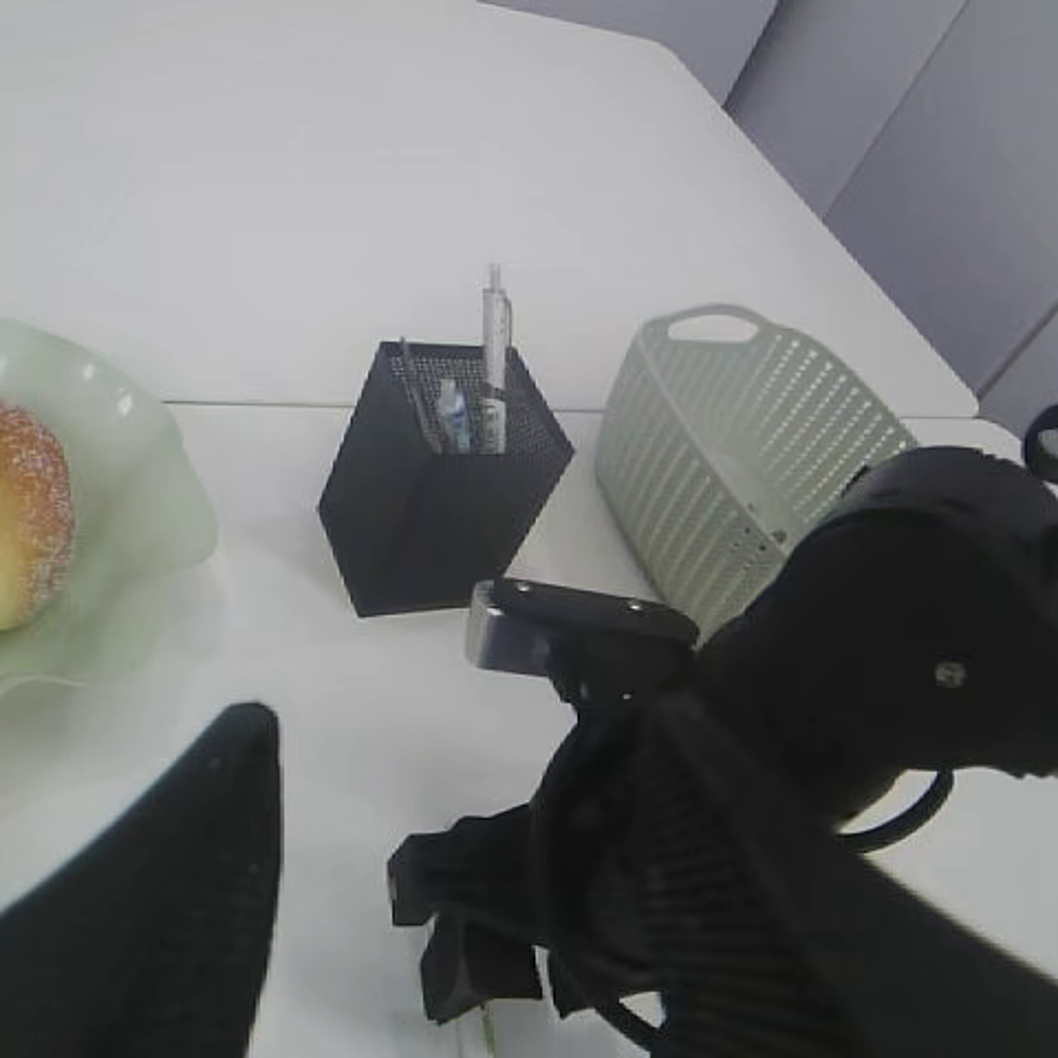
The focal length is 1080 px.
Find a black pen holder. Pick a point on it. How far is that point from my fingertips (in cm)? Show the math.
Where the fingertips would meet: at (463, 776), depth ≈ 12.0 cm
Black pen holder: at (424, 519), depth ≈ 46.2 cm
Ahead = object depth − fingertip depth = 46.2 − 12.0 = 34.2 cm
Right of the fingertips ≈ -1.0 cm
Down from the fingertips ≈ -2.0 cm
Distance = √(ahead² + right² + down²) = √(34.2² + (-1.0)² + (-2.0)²) = 34.3 cm
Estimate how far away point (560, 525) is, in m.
0.600
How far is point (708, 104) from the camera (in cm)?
114.8
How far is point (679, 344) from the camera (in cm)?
63.2
